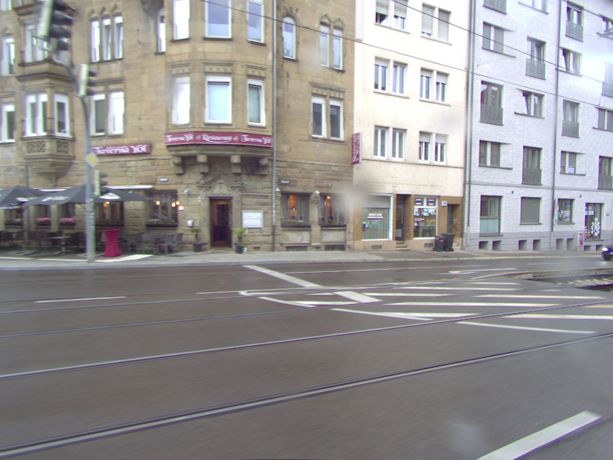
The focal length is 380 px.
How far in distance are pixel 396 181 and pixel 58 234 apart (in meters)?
17.3

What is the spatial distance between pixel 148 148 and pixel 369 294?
13.9 m

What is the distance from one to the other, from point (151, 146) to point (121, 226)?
13.6ft

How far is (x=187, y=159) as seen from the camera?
17.1 m

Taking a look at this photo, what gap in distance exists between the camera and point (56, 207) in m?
19.4

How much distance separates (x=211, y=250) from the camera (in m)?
16.4

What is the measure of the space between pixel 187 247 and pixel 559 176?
1085 inches

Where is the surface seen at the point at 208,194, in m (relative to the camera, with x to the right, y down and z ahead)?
(-4.61, -1.59, 17.42)

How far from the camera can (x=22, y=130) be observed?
18.3 meters

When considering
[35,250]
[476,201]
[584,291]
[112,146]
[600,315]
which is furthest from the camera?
[476,201]

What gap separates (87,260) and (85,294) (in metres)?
5.90

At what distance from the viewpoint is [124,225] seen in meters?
18.2

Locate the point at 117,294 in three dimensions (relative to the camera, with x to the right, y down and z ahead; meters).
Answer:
(-3.70, 1.22, 7.20)

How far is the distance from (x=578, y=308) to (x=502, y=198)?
808 inches

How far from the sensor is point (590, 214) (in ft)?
105

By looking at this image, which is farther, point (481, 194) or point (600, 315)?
point (481, 194)

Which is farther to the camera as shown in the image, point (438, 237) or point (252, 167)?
point (438, 237)

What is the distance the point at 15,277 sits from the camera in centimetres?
883

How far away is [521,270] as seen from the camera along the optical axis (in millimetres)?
13611

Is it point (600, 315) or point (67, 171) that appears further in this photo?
point (67, 171)

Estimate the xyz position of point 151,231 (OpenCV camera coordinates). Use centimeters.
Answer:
(-756, 7, 1799)

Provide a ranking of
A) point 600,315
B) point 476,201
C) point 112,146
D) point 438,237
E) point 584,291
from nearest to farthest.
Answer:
point 600,315 → point 584,291 → point 112,146 → point 438,237 → point 476,201

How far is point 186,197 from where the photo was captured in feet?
56.6
